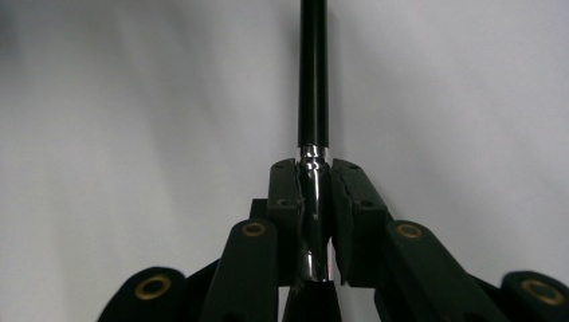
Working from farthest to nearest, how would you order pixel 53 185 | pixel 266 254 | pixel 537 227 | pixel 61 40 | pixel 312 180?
1. pixel 61 40
2. pixel 53 185
3. pixel 537 227
4. pixel 312 180
5. pixel 266 254

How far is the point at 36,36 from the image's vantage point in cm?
16.1

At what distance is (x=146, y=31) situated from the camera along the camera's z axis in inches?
6.14

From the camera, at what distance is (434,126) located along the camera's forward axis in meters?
0.129

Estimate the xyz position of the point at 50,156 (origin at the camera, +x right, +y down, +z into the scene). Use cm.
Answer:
(-11.3, -0.2, 13.9)

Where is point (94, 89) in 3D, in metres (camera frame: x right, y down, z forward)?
(-0.097, -0.037, 0.148)

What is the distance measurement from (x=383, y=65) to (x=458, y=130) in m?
0.045

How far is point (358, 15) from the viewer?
0.487 ft

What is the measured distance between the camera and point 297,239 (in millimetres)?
72

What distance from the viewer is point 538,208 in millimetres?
115

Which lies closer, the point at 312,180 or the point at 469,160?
the point at 312,180

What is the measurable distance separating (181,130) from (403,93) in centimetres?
10.5

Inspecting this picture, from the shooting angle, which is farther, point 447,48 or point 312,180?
point 447,48

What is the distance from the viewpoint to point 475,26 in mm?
142

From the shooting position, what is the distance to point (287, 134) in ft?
0.435

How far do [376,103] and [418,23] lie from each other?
0.050 metres

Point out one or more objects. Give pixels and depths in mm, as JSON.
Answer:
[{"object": "black handle", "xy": [313, 74], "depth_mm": 97}]

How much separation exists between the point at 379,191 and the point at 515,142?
6.3 centimetres
